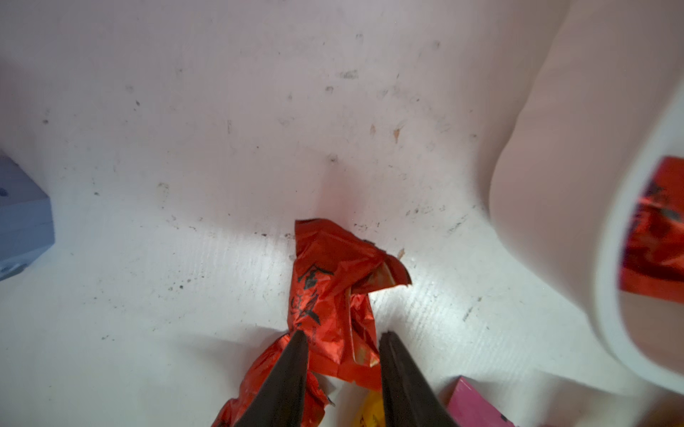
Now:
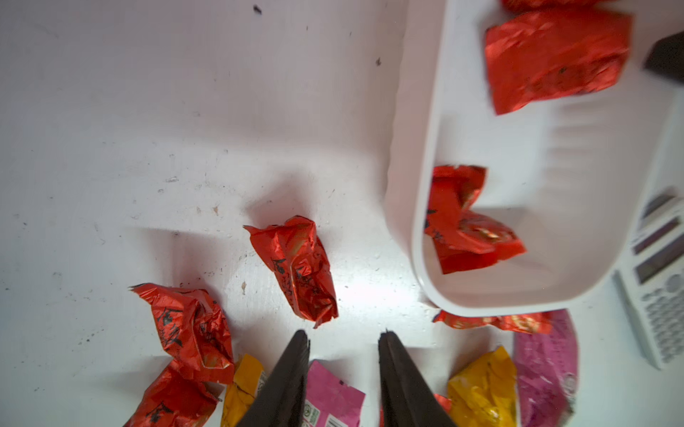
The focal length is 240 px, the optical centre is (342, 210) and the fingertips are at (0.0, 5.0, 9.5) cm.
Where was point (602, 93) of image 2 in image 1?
out of view
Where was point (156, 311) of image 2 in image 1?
[300, 266]
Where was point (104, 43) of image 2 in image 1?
out of view
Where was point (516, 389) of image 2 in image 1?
out of view
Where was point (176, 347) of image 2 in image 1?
[312, 323]
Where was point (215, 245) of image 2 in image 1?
[380, 187]
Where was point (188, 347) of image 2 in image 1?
[328, 327]
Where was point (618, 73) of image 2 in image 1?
out of view
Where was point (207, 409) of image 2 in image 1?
[317, 413]
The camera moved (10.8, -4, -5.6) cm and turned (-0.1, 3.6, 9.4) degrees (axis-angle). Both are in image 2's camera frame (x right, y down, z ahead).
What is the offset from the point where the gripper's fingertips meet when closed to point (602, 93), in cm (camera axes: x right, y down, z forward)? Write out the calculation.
In image 1: out of view, so can't triangulate
Depth: about 17.2 cm
Right of the camera: about 18.8 cm
Down from the camera: about -7.9 cm
From the fingertips = (right, down, depth) - fingertips = (18.8, -7.9, 17.2) - (0.0, 5.0, 9.5) = (18.8, -12.9, 7.7) cm
Between the fingers? no
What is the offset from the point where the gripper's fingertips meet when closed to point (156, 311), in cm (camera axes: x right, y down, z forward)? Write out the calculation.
In image 1: (300, 266)
Lens distortion: small
Without the rotation = (300, 266) rotated by (0.1, -3.6, -9.4) degrees = (294, 274)
Disparity in x = 294 - 156 = 138 px
Pixels from centre = 294 - 342 = -48 px
Depth = (focal length * move right - pixels from centre * move ahead) / disparity = (240 * 10.8 - (-48) * (-5.6)) / 138 = (2592 - 268.8) / 138 = 2323.2 / 138 = 16.8 cm
Right of the camera: about -13.1 cm
Down from the camera: about 6.7 cm
From the fingertips = (right, down, depth) - fingertips = (-13.1, 6.7, 16.8) - (0.0, 5.0, 9.5) = (-13.1, 1.7, 7.3) cm
Between the fingers? no
